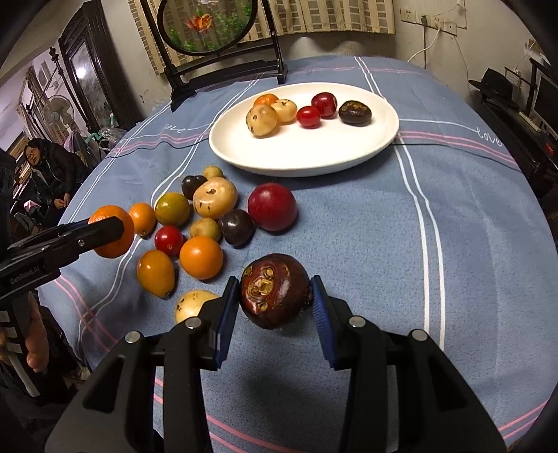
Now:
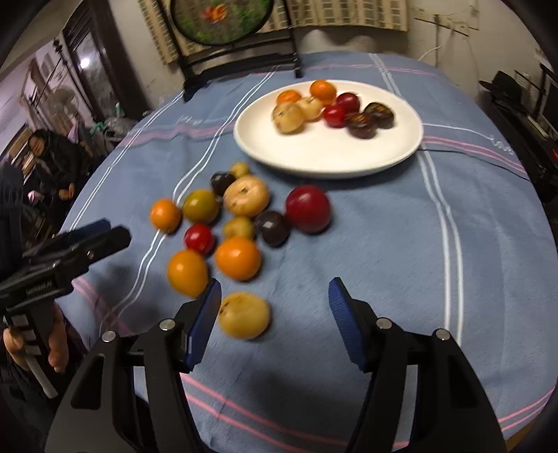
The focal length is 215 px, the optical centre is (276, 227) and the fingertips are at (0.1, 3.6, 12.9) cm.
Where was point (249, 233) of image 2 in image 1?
[213, 233]
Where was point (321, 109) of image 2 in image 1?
[295, 110]
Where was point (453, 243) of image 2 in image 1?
[433, 237]
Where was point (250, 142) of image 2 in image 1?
[222, 146]
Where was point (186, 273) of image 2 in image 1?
[152, 272]
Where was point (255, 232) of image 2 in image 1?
[221, 231]
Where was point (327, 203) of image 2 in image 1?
[293, 201]
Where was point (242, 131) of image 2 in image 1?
[216, 135]
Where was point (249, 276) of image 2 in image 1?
[210, 275]
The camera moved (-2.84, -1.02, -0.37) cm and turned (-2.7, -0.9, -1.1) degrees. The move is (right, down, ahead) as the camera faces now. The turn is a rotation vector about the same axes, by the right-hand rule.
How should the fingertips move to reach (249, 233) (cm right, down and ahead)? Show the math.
Same point in image 1: (213, 233)
Lens distortion: small
Corrected for the turn = (213, 233) rotated by (2.7, 0.9, 1.1) degrees = (217, 222)
Disparity in x = 217 - 249 = -32 px
Pixels from centre = 217 - 276 = -59 px
Depth = (focal length · move right - pixels from centre · move ahead) / disparity = (215 · (-2.84) - (-59) · (-0.37)) / (-32) = (-610.6 - 21.83) / (-32) = -632.43 / (-32) = 19.8 cm
Right of the camera = (x - centre x) · depth / focal length = (249 - 276) · 19.8 / 215 = -2.5 cm
Down from the camera = (y - centre y) · depth / focal length = (233 - 227) · 19.8 / 215 = 0.6 cm
From the fingertips = (right, down, depth) - fingertips = (-2.5, 0.6, 19.8) - (0.1, 3.6, 12.9) = (-2.6, -3.0, 6.9) cm
Between the fingers? no
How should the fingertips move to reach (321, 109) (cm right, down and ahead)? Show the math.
Same point in image 1: (295, 110)
Lens distortion: too large to triangulate
Depth ≈ 27.4 cm
Right of the camera ≈ 6.5 cm
Down from the camera ≈ -17.2 cm
From the fingertips = (right, down, depth) - fingertips = (6.5, -17.2, 27.4) - (0.1, 3.6, 12.9) = (6.4, -20.8, 14.5) cm
Between the fingers? no
